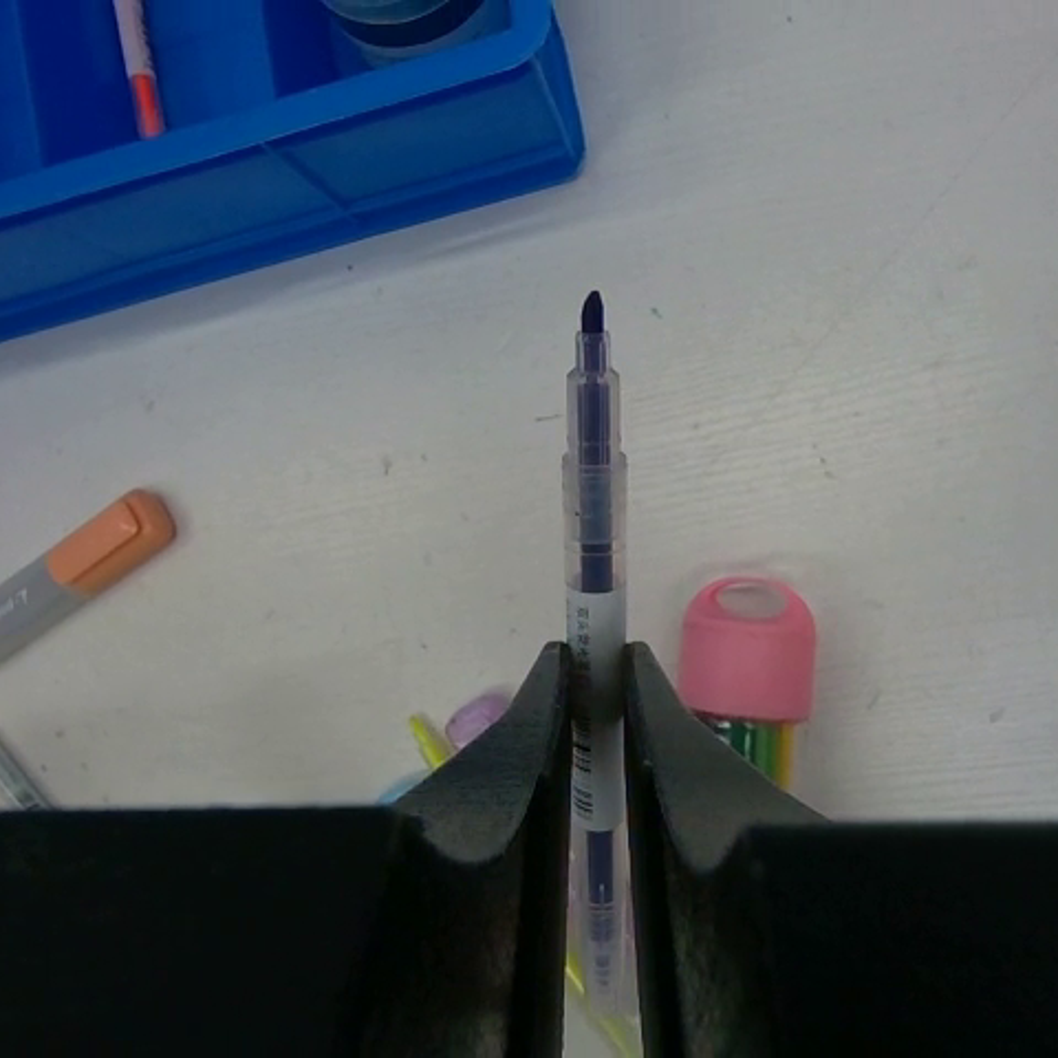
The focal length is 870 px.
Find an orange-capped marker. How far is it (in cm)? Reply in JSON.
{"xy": [133, 530], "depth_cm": 31.6}
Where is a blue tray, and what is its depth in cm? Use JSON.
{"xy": [34, 219], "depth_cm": 25.9}
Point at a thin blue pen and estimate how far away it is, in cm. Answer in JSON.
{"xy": [594, 468], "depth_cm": 13.1}
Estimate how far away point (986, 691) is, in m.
0.28
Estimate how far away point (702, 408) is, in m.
0.30
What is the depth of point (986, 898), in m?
0.03
